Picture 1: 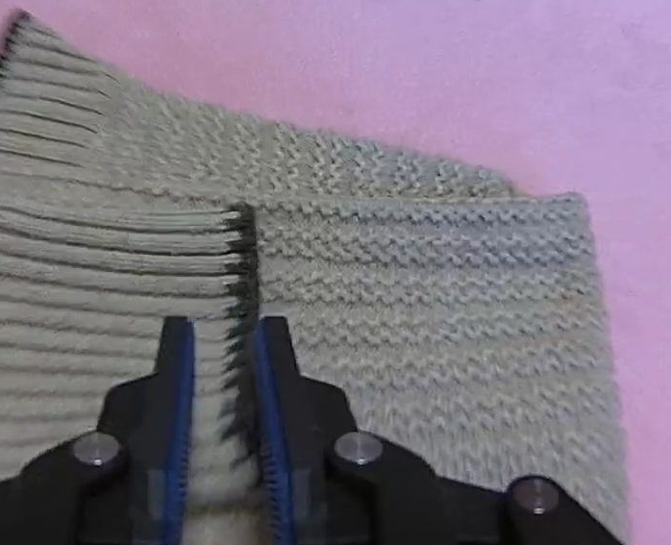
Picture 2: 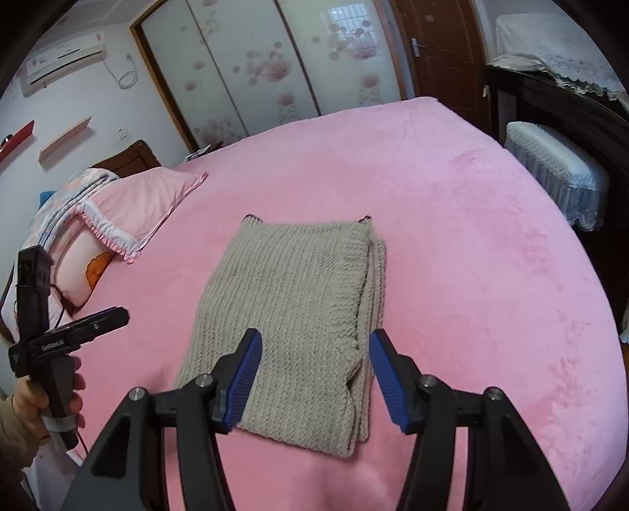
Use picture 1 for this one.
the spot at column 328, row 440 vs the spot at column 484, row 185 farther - the spot at column 484, row 185
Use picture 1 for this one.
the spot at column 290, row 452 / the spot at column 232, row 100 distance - 6.3 inches
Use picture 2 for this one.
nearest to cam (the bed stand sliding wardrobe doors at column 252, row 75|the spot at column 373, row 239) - the spot at column 373, row 239
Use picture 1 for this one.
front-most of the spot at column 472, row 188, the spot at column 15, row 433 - the spot at column 15, row 433
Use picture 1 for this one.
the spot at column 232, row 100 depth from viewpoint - 8.3 inches
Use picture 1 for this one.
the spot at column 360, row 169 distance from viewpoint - 6.7 inches
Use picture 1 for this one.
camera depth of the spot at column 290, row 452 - 3.3 inches
